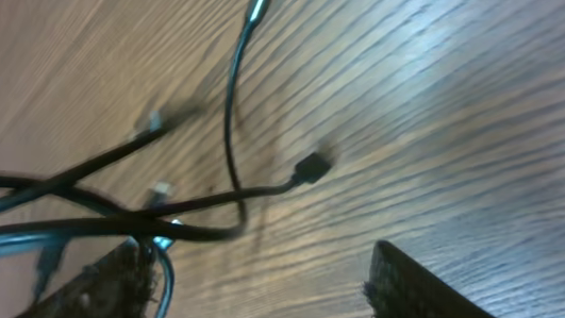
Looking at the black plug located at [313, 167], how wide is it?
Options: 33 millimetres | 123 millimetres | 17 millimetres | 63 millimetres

17 millimetres

